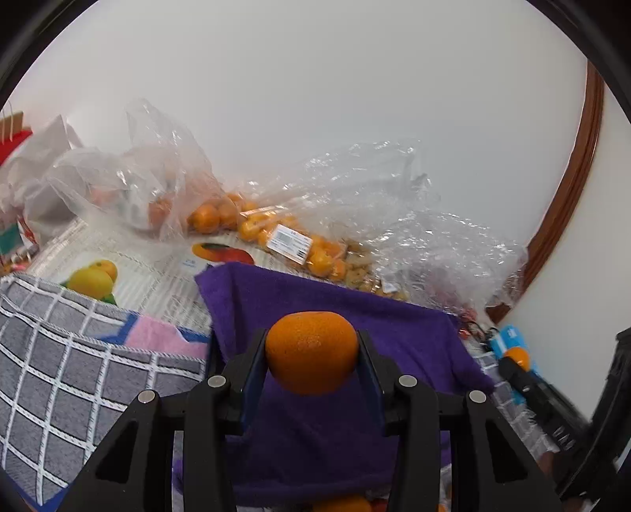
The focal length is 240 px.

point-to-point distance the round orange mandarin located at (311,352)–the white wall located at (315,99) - 356 mm
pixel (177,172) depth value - 176 mm
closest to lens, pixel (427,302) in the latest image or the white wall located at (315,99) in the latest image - The white wall located at (315,99) in the latest image
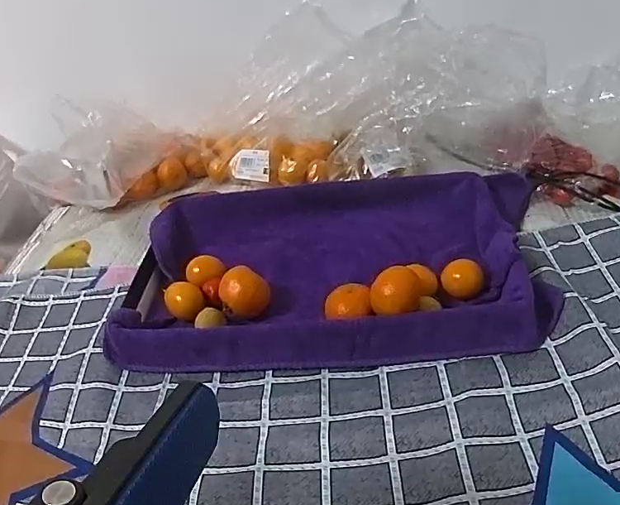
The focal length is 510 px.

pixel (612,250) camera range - 402 mm
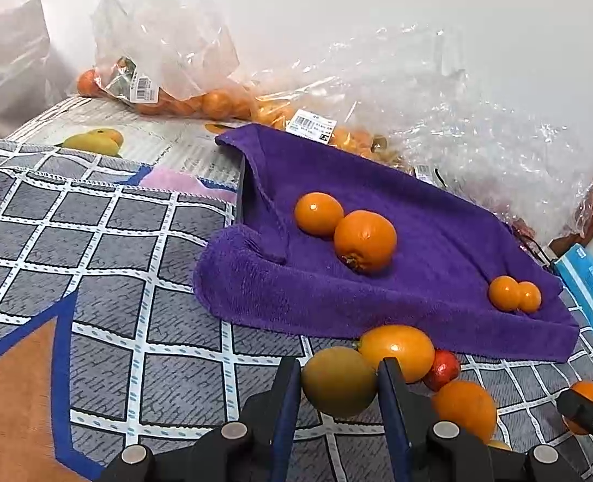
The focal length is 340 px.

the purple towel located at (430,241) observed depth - 319 mm
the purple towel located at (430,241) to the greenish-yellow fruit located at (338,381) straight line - 252 mm
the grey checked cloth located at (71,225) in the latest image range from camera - 175 mm
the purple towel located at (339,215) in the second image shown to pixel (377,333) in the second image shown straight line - 195 mm
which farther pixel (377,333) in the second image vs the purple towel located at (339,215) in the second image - The purple towel located at (339,215) in the second image
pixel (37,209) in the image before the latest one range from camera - 740 mm
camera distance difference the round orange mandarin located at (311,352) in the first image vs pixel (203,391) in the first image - 27 mm
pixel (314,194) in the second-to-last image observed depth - 527 mm
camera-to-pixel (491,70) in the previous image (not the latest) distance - 461 mm
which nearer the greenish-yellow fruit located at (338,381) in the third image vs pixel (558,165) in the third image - The greenish-yellow fruit located at (338,381) in the third image
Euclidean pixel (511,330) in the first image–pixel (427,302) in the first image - 200 mm
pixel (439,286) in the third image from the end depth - 351 mm
